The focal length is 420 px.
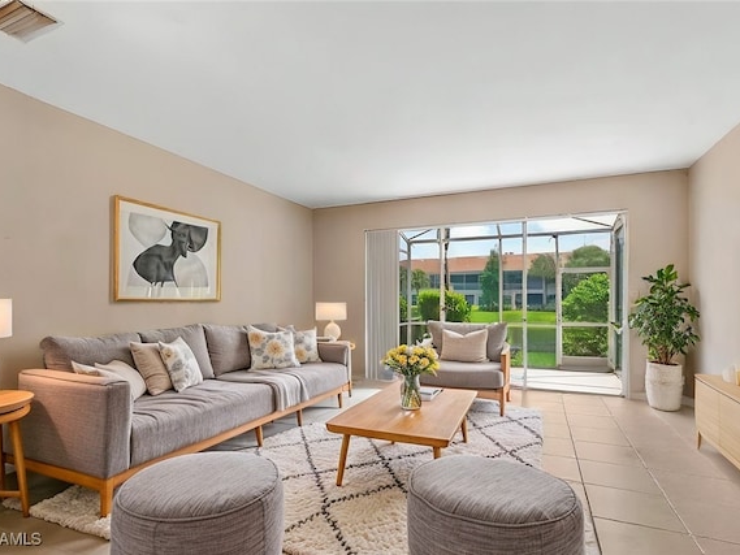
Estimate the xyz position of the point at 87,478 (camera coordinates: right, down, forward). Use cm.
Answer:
(-149, 106, 219)

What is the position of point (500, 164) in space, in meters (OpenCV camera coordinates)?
(1.34, -1.17, 4.30)

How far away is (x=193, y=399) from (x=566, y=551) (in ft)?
7.75

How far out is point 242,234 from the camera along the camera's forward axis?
4848mm

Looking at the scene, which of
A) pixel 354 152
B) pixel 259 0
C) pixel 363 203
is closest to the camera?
pixel 259 0

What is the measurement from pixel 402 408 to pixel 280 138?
244 centimetres

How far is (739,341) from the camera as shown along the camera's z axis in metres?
3.39

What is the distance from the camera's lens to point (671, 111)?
3.11m

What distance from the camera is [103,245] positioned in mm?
3306

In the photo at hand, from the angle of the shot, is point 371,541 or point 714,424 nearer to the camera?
point 371,541

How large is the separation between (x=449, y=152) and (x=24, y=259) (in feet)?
11.3

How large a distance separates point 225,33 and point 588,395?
5023 mm

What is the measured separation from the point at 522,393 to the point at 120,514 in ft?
14.9

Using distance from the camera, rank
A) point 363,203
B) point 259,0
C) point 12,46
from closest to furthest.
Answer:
point 259,0 → point 12,46 → point 363,203

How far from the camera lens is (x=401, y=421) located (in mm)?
2683

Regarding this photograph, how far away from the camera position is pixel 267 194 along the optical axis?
5.30m

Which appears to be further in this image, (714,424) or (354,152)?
(354,152)

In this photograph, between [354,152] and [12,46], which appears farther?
[354,152]

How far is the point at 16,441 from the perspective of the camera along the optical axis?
2.21 metres

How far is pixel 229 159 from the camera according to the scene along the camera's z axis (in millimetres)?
4134

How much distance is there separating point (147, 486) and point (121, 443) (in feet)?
2.65

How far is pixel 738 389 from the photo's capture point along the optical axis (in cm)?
281

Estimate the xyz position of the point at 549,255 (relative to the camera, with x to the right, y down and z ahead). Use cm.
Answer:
(284, -35, 663)
